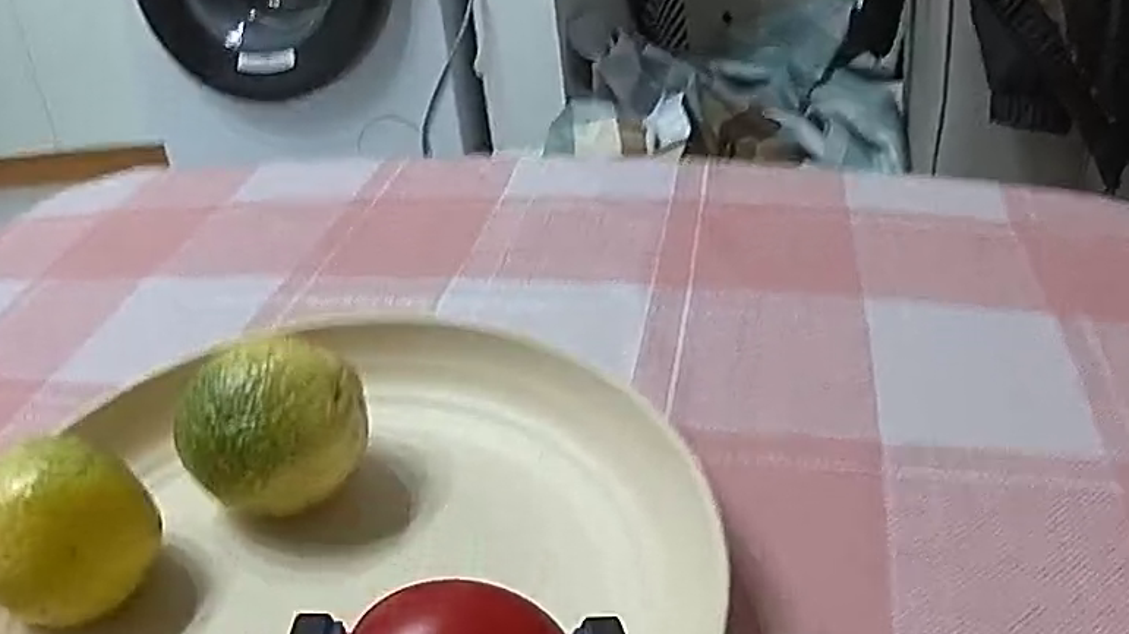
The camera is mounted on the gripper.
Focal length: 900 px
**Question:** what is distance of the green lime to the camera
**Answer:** 235 mm

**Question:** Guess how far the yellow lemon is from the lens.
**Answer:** 209 mm

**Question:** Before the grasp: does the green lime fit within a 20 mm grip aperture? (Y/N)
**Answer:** N

